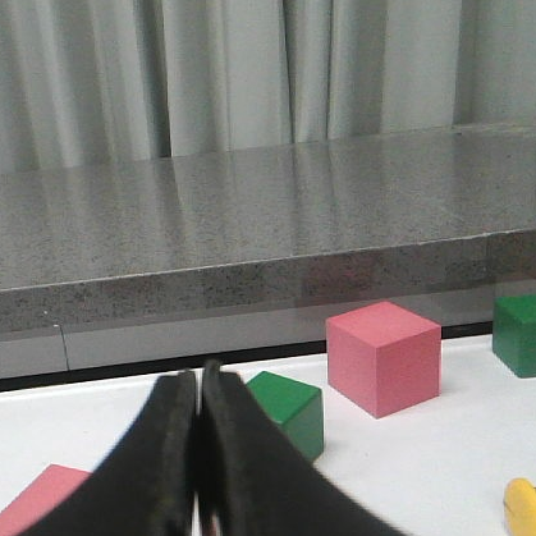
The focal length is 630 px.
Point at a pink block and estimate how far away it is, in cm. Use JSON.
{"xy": [381, 347], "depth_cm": 44.9}
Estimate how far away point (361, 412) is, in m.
0.48
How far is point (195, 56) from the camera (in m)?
1.11
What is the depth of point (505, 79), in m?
1.17
